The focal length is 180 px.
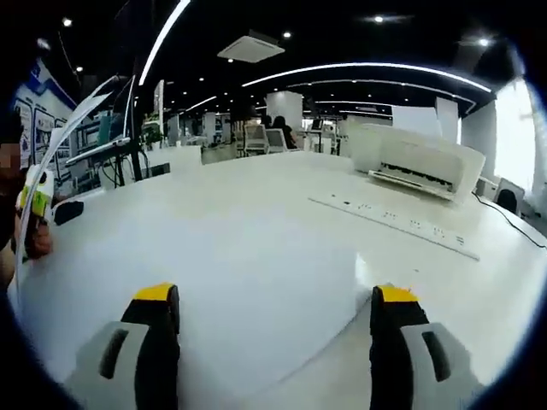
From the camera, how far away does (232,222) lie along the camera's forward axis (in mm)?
213

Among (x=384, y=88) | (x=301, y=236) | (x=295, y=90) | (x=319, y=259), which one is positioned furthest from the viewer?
(x=295, y=90)

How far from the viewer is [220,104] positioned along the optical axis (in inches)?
179.21

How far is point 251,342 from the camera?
0.08 metres

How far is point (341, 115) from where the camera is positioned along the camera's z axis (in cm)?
508.6

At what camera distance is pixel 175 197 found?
0.30m

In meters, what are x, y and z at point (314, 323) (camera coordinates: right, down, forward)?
(0.025, 0.071, 0.092)

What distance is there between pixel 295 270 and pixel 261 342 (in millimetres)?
68

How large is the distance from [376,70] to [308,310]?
198.41 inches

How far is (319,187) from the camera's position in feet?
1.12

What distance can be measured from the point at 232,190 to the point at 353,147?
0.37m

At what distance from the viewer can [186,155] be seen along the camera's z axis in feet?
5.71

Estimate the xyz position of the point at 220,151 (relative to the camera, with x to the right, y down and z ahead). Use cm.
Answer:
(-146.8, -153.5, 464.0)

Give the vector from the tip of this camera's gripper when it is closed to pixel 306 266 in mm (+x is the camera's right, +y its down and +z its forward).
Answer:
(15, -6, 15)

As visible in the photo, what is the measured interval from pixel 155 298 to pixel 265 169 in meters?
0.45

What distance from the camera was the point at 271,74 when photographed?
3.78 m

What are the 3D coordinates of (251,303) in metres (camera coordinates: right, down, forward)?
(-0.015, 0.065, 0.108)

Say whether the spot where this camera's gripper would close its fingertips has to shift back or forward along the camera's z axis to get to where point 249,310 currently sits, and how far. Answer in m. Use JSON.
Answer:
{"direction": "back", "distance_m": 0.025}

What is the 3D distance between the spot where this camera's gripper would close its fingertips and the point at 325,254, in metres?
0.05

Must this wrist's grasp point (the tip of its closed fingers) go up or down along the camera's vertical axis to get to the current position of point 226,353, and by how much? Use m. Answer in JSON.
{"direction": "down", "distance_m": 0.025}

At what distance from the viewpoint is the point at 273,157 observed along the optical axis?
0.70 metres

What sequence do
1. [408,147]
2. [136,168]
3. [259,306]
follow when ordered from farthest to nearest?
[136,168]
[408,147]
[259,306]

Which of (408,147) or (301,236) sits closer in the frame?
(301,236)

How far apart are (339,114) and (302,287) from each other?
6232 mm

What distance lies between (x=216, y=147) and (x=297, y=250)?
16.411 ft

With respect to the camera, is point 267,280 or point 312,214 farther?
point 312,214
